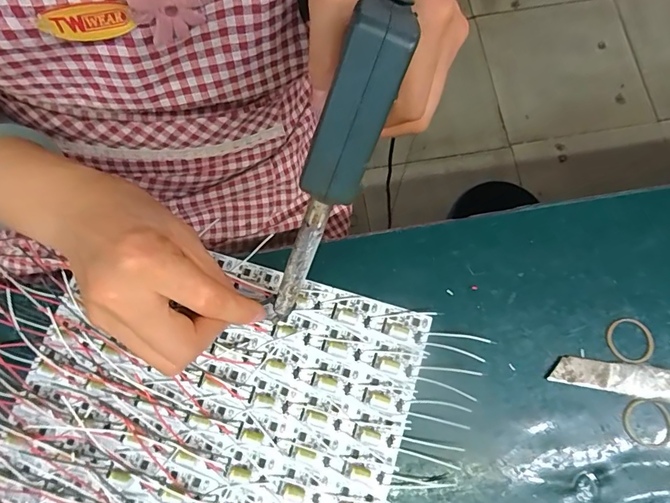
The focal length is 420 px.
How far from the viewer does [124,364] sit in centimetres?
27.3

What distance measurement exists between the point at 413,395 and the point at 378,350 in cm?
3.6

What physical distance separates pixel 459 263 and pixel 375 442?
5.13 inches

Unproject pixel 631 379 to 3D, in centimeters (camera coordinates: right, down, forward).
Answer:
(19.0, 8.2, 26.1)

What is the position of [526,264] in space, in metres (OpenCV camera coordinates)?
(0.134, 0.009, 0.289)

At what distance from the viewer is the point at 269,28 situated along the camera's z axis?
251mm

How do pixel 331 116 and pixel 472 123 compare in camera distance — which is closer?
pixel 331 116

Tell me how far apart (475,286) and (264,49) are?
8.05 inches

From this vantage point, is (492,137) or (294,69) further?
(492,137)

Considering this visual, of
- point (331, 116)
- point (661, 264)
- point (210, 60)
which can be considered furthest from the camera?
point (661, 264)

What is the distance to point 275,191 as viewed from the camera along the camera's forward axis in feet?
1.291

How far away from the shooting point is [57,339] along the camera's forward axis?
279 mm

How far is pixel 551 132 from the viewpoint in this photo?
43.67 inches

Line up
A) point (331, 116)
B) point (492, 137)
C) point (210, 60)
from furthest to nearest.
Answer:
1. point (492, 137)
2. point (210, 60)
3. point (331, 116)

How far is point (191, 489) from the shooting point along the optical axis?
0.843 ft

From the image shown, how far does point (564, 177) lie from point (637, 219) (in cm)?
82.7

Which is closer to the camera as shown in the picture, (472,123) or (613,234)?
(613,234)

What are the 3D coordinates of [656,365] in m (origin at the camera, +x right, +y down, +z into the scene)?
(0.208, 0.074, 0.263)

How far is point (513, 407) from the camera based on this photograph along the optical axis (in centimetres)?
26.5

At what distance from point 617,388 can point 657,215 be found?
131 millimetres

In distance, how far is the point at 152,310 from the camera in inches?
8.62

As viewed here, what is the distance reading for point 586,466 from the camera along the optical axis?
25.3 cm

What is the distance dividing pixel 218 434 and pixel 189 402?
2.8cm
